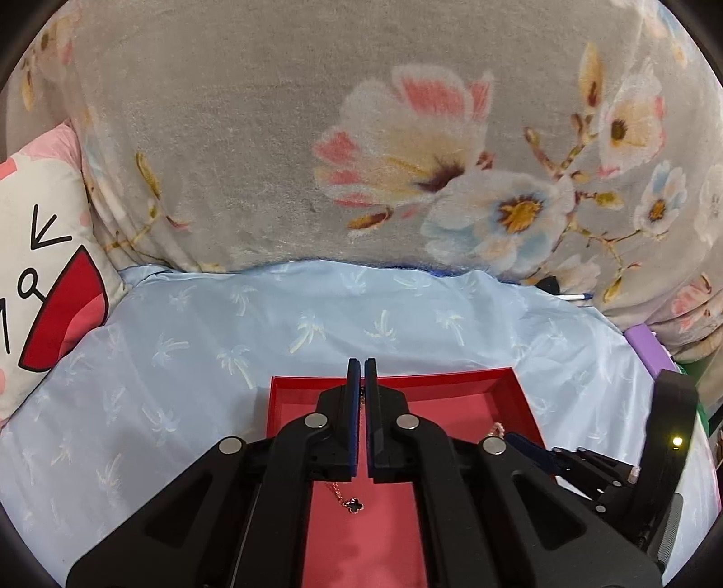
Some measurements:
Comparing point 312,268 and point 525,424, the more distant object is point 312,268.
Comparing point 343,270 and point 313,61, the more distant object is point 343,270.
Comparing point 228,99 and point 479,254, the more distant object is point 479,254.
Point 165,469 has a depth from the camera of 16.7 cm.
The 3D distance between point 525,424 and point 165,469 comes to 34.7 cm.
